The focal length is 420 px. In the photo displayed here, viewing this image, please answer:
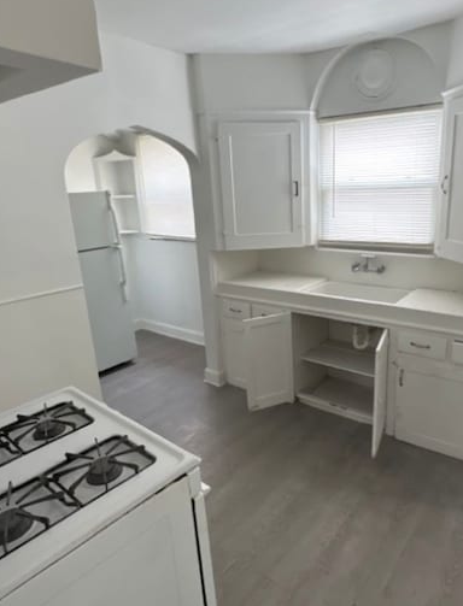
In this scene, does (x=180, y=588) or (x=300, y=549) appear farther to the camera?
(x=300, y=549)

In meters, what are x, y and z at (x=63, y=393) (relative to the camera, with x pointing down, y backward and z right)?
(0.36, -1.75, -0.65)

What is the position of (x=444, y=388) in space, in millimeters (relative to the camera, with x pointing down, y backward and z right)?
(509, -2360, 1270)

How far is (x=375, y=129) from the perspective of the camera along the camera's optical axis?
9.60 ft

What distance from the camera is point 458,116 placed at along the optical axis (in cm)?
221

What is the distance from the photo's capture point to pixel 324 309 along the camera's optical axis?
113 inches

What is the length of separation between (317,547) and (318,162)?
2599mm

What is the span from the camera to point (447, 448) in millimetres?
2434

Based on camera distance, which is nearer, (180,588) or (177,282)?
(180,588)

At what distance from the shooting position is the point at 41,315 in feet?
8.36

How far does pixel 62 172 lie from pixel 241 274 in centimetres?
162

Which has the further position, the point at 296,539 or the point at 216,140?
the point at 216,140

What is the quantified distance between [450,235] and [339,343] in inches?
51.5

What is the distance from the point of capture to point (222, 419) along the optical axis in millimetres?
3130

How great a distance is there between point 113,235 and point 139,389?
1424 mm

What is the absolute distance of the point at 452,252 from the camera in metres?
2.36

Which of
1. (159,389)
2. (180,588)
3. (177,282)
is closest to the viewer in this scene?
(180,588)

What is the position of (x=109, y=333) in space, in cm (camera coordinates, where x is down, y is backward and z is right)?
(28, -411, -112)

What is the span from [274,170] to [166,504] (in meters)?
2.50

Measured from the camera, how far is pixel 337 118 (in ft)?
9.83

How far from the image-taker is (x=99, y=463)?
3.97 ft

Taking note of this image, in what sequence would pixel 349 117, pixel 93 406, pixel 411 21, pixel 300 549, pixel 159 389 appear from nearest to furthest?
pixel 93 406
pixel 300 549
pixel 411 21
pixel 349 117
pixel 159 389

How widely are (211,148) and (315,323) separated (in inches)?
60.2
